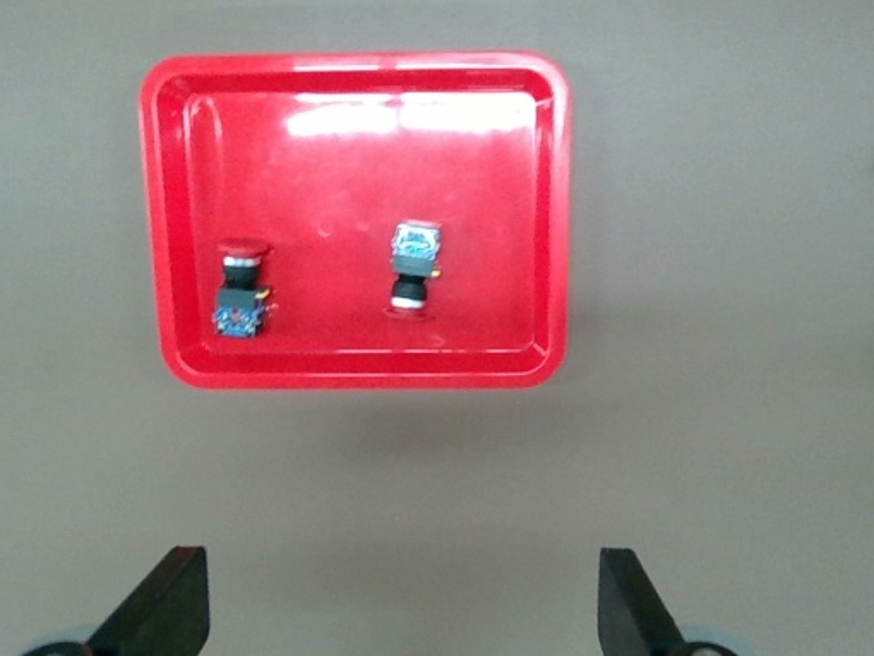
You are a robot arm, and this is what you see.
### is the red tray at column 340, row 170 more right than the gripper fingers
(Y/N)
N

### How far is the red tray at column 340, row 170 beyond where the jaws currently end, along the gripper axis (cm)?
Roughly 39.4 cm

